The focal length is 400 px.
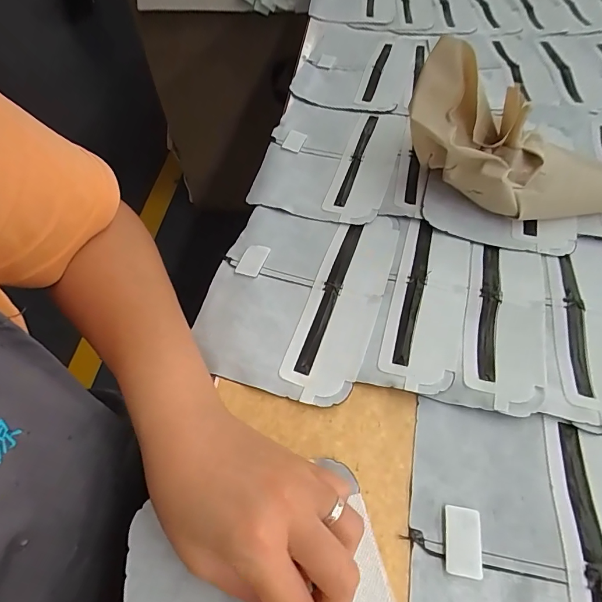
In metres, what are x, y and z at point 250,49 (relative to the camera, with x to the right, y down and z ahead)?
(-0.114, -0.572, 0.905)

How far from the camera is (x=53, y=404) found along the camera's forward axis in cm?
20.1

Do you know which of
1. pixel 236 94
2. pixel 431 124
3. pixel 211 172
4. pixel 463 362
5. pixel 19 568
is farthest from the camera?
pixel 211 172

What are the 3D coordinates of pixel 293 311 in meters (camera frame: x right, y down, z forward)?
(-0.006, 0.008, 0.299)

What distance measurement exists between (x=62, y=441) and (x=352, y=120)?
0.405m

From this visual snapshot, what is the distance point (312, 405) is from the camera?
0.855 feet

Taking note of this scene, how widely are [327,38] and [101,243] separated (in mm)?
544

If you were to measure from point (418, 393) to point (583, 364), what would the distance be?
0.395ft

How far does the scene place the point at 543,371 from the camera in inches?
10.46

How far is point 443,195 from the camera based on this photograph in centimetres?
36.5

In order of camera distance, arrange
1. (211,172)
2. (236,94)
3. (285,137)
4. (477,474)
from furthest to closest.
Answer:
(211,172)
(236,94)
(285,137)
(477,474)

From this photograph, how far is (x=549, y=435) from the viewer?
0.817 feet

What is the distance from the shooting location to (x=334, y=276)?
1.029ft

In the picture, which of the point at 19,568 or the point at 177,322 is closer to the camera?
the point at 19,568

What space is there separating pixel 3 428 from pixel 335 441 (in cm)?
17.3

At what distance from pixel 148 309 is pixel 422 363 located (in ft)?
0.603

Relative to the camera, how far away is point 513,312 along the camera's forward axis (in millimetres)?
297

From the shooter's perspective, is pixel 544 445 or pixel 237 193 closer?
pixel 544 445

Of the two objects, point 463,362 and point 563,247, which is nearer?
point 463,362

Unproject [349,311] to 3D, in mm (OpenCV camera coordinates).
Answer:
(36, 8, 299)

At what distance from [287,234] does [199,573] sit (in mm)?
245

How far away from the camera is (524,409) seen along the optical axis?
253 mm

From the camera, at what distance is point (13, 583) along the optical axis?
0.607 ft
